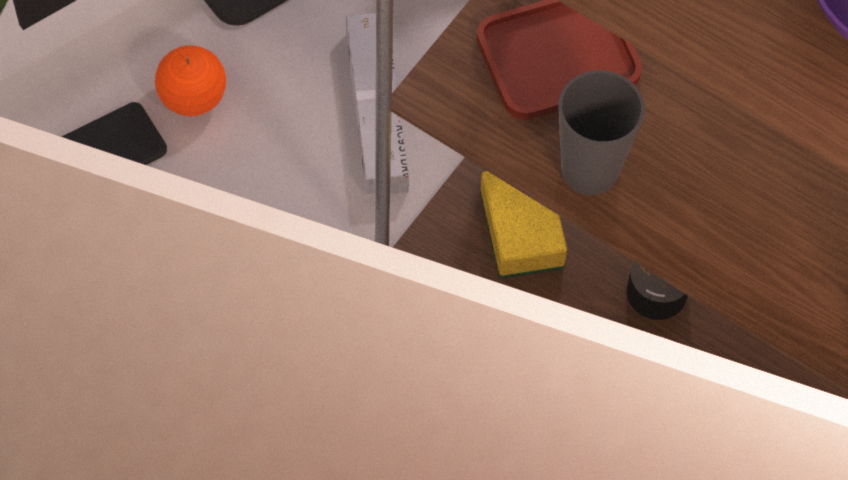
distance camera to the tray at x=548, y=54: 1.9 metres
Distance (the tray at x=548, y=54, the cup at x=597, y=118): 0.1 metres
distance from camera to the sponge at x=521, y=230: 2.2 metres
